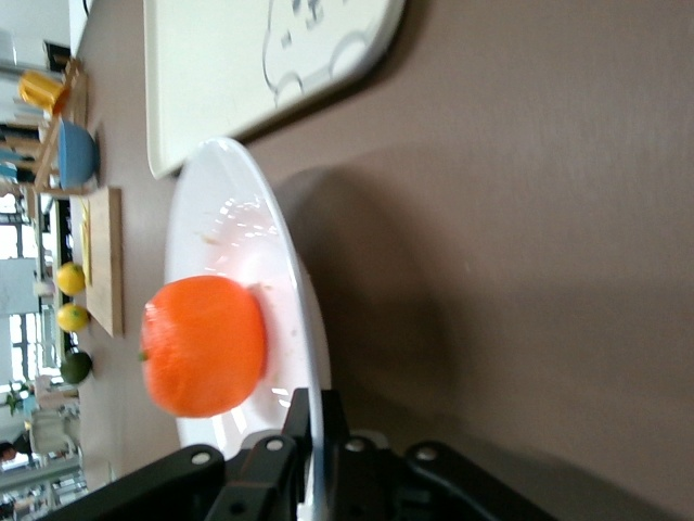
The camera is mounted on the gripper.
Q: the depth at the spot at <497, 452>?
A: 14.2 centimetres
Q: Of the spot at <357, 385> and the spot at <113, 208>, which has the smaller depth?
A: the spot at <357, 385>
Q: I'm wondering how far the spot at <598, 373> is from the spot at <497, 452>.
A: 4.6 centimetres
Q: How far does the spot at <598, 373> lie from the point of view of this shot?
A: 11.6 centimetres
Q: Where along the depth axis is the spot at <548, 288>, counting from the camera?
A: 12.7 centimetres
Q: Depth reading at the spot at <139, 33>?
A: 52.8 centimetres
Q: I want to know how far the spot at <338, 47> is from the camera.
A: 19.9 centimetres
